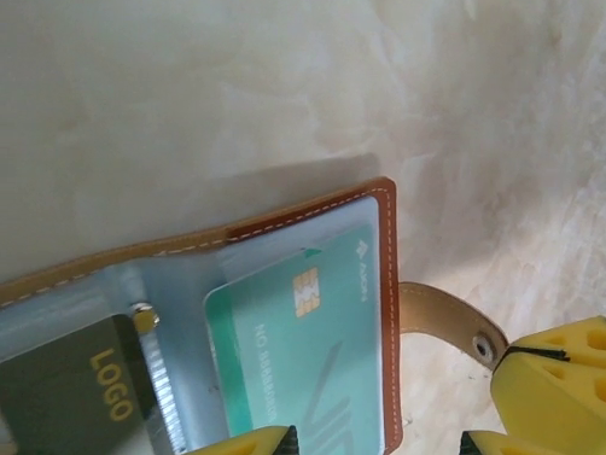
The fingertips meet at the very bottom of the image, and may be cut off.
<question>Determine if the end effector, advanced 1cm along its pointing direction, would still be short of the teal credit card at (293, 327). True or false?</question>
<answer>true</answer>
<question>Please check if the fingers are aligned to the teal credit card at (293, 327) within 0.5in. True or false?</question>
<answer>false</answer>
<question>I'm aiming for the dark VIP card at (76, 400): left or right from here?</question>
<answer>left</answer>
